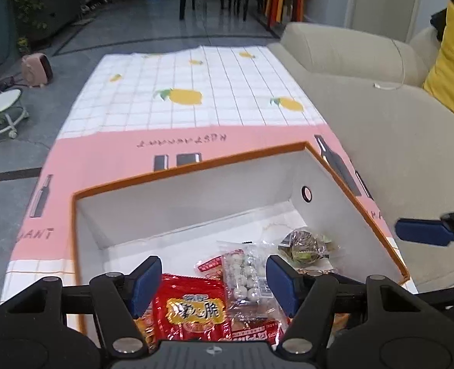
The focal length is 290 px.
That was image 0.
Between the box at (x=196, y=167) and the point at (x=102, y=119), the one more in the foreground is the box at (x=196, y=167).
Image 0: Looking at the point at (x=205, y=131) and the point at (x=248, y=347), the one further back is the point at (x=205, y=131).
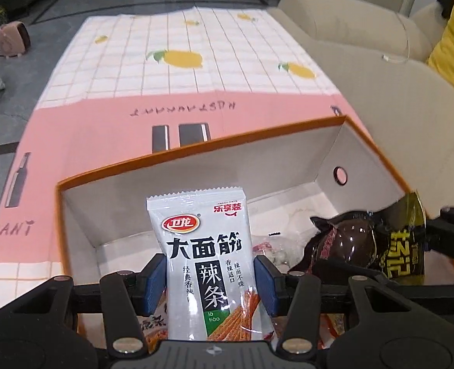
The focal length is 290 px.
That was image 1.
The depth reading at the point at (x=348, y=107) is 50.0 centimeters.
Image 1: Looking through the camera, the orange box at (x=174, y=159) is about 23.2 centimeters away.
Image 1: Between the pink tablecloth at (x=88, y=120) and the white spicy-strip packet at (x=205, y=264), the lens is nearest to the white spicy-strip packet.
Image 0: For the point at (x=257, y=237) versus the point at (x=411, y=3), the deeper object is the point at (x=411, y=3).
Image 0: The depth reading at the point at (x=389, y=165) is 52.4 centimeters.
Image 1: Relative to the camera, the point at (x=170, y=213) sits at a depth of 16.1 centimeters.
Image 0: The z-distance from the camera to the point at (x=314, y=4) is 220.2 centimeters.
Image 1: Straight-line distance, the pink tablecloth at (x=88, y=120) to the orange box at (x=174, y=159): 26.0 centimeters.
